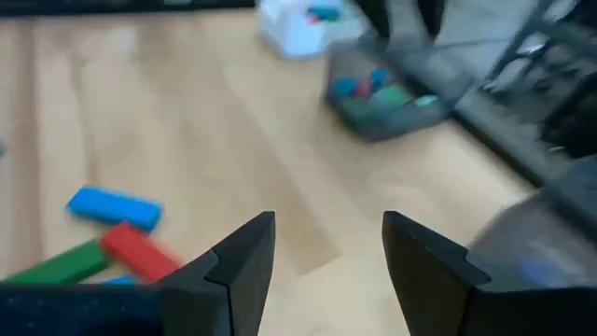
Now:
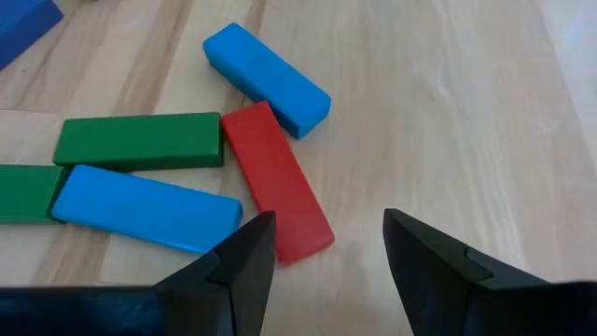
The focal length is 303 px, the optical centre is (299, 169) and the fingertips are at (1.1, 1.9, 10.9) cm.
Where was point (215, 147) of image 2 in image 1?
[103, 255]
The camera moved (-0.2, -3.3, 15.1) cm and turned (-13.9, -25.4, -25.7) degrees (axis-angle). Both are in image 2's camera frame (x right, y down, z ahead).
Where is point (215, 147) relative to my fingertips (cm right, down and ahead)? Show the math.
In image 1: (103, 255)
Lens distortion: small
With the camera's turn undone = (103, 255) rotated by (13.9, 25.4, 25.7) degrees = (258, 123)
Parallax in x = 258 - 215 = 43 px
Pixels from centre = 258 - 299 = -41 px
Depth = (focal length * move right - pixels from centre * move ahead) / parallax = (303 * (-0.2) - (-41) * 15.1) / 43 = (-60.6 - (-619.1)) / 43 = 558.5 / 43 = 13.0 cm
Right of the camera = (x - centre x) * depth / focal length = (215 - 299) * 13.0 / 303 = -3.6 cm
Down from the camera = (y - centre y) * depth / focal length = (147 - 169) * 13.0 / 303 = -0.9 cm
From the fingertips = (right, down, depth) - fingertips = (-3.6, -0.9, 13.0) - (1.1, 1.9, 10.9) = (-4.7, -2.8, 2.1) cm
Is that point where the fingertips would close? no
